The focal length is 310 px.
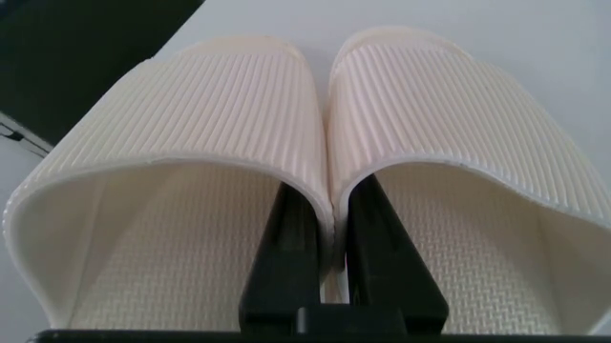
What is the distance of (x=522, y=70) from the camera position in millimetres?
252

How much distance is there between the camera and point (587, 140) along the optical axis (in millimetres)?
217

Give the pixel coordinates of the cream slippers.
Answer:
(221, 114)
